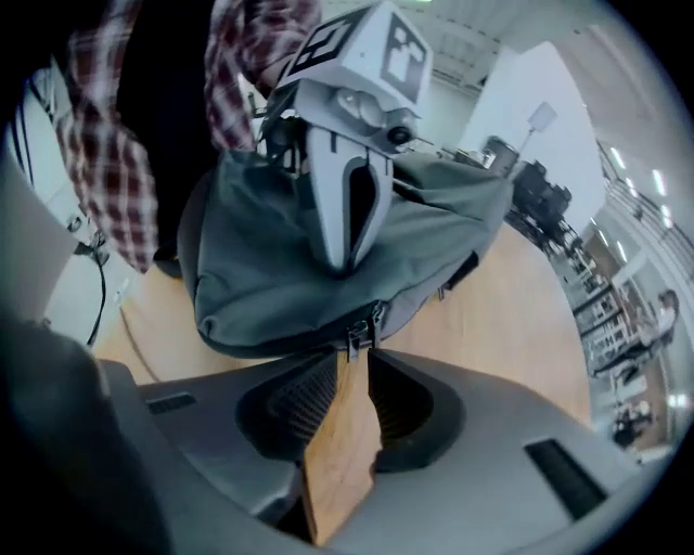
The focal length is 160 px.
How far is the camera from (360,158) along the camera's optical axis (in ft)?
0.36

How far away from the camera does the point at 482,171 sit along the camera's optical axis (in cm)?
19.4

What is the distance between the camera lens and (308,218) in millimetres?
109

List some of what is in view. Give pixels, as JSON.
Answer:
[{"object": "bag", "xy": [260, 256]}]

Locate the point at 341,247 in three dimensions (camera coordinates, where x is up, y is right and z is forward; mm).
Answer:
(18, -7, 118)

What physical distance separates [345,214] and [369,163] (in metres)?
0.05

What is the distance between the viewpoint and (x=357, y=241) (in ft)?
0.43

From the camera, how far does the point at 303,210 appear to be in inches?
4.28

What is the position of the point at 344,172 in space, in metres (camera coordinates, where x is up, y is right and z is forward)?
(0.068, -0.004, 0.103)

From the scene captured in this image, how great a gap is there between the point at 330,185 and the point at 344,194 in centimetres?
1.3

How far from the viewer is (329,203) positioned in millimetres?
102

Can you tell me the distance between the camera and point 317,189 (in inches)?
3.76

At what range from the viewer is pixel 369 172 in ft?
0.40
